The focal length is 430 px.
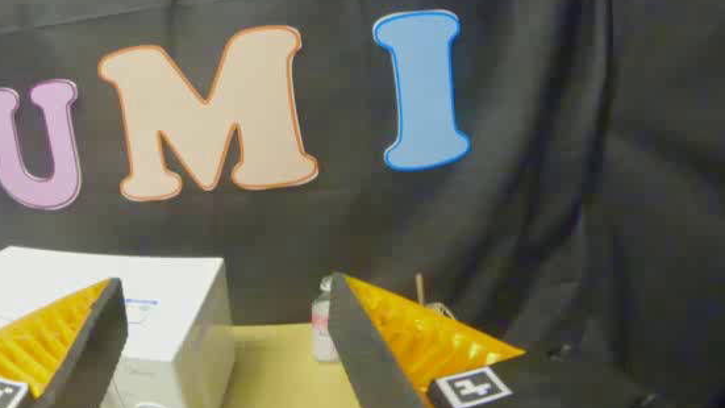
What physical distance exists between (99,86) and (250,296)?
55.0cm

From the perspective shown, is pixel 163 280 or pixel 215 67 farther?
pixel 215 67

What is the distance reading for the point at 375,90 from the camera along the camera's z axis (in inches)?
27.08

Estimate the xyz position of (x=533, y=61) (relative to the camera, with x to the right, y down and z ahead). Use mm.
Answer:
(332, -263, 692)

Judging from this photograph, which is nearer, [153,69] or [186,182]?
[153,69]

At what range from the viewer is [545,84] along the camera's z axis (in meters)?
0.708

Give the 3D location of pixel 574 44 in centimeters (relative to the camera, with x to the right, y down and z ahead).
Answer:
(43.8, -30.1, 69.3)

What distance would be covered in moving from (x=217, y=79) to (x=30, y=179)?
19.15 inches

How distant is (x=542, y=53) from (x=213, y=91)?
0.609 meters

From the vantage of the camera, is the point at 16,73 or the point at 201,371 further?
the point at 16,73

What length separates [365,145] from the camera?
71.8 cm

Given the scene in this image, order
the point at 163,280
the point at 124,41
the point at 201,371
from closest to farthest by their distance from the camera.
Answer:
the point at 201,371
the point at 163,280
the point at 124,41

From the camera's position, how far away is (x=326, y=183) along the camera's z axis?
733 millimetres

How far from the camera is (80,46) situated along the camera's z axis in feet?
1.963

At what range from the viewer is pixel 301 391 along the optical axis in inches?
24.71

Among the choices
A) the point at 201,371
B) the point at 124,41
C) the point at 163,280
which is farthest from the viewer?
the point at 124,41

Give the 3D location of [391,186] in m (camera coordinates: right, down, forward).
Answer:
(0.052, -0.034, 0.747)

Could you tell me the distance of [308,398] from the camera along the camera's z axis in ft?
2.003

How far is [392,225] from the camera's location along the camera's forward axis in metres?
0.773

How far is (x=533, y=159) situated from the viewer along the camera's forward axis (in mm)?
765

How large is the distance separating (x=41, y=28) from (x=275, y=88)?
51.0cm

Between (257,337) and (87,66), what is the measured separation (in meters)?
0.683

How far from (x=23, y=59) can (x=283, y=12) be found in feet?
1.828
